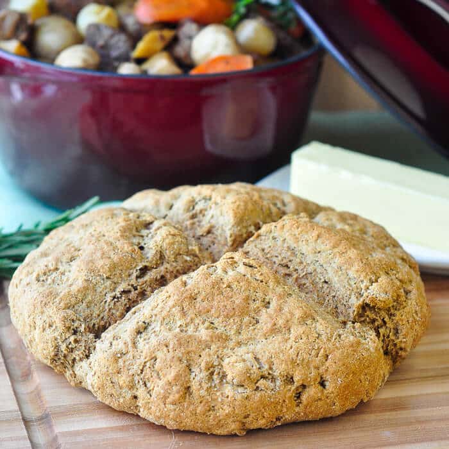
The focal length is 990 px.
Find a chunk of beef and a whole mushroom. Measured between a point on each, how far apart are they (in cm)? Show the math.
Chunk of beef: pixel (109, 45), depth: about 67.0 cm
Whole mushroom: pixel (213, 43), depth: about 67.0 cm
Offset in the image plane: about 7.1 cm
Depth offset = 67.0 - 67.0 = 0.0 cm
Straight-line distance = sqrt(offset in the image plane^2 + depth offset^2) = sqrt(7.1^2 + 0.0^2) = 7.1 cm
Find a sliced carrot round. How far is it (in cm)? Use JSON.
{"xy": [224, 65], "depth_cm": 66.3}
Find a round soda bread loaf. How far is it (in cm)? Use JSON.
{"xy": [220, 308], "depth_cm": 48.5}
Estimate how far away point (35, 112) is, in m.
0.658
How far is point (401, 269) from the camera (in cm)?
52.6
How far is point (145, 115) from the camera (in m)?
0.648
